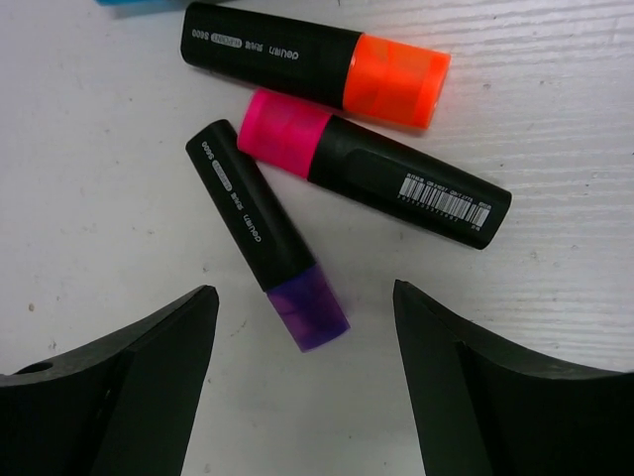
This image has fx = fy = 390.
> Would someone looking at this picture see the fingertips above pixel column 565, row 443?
Yes.
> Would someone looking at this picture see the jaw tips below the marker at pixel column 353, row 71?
Yes.
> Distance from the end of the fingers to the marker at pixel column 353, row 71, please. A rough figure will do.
It measures 82 millimeters.
